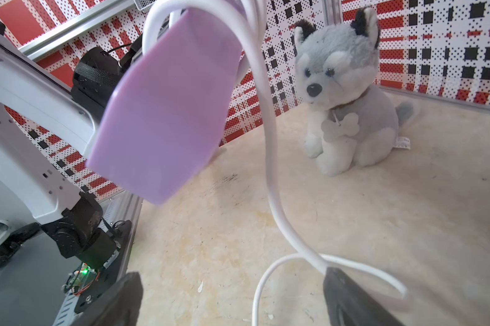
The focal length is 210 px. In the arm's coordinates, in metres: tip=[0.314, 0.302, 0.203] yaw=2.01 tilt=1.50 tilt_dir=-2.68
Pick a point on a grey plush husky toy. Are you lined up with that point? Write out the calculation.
Grey plush husky toy: at (347, 93)
Spot straight below the gripper: (231, 288)
Gap right in the image ≈ 0.163 m
Gap up in the image ≈ 0.256 m
Image right, in the arm's axes = (cos(yaw), sin(yaw)) = (cos(2.01), sin(2.01)) = (-0.425, 0.905)
Image up, in the arm's axes = (-sin(yaw), cos(yaw)) = (-0.905, -0.425)
Move = gap right × image right + gap up × image up = 0.163 × (-0.425, 0.905) + 0.256 × (-0.905, -0.425) = (-0.301, 0.039) m
Goal = tip + move = (0.314, 0.302) + (-0.301, 0.039) = (0.013, 0.341) m
Length of the move = √((-0.301)² + 0.039²) = 0.304 m
Lined up (within 0.02 m)? 0.304 ≥ 0.02, so no
